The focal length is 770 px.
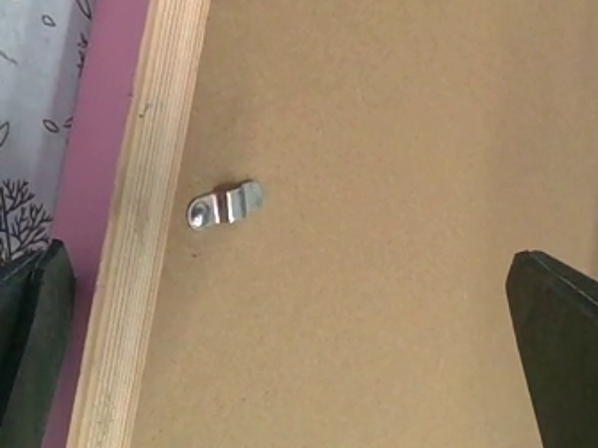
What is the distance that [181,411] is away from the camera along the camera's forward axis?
185mm

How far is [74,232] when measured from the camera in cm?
15.7

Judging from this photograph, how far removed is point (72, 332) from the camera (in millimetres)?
152

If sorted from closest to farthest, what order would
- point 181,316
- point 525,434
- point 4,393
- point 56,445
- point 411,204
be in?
point 4,393 < point 56,445 < point 181,316 < point 411,204 < point 525,434

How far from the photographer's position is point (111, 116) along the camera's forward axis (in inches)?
6.08

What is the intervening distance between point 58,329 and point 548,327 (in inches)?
3.42

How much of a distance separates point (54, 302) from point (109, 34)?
2.22 inches

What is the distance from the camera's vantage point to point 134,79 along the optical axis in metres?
0.15

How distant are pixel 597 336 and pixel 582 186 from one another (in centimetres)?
25.4

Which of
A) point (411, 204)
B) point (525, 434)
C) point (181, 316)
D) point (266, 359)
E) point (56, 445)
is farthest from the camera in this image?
point (525, 434)

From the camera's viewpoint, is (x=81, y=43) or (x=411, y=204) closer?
(x=81, y=43)

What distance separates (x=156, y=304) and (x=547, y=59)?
205mm

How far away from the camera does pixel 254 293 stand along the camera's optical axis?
0.651ft

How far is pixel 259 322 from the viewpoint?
201 millimetres

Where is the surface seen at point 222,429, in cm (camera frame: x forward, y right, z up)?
(19.6, -1.9, -5.1)

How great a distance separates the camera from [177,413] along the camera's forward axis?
0.18 meters

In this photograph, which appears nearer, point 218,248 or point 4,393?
point 4,393

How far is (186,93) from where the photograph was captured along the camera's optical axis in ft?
0.53

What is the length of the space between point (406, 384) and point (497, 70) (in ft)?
0.38

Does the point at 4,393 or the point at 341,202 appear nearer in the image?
the point at 4,393

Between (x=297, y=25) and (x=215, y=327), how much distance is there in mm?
80

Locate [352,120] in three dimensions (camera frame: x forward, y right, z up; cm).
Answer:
(22.1, 1.5, 3.0)

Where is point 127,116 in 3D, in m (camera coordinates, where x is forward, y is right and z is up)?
(0.152, -0.034, 0.021)
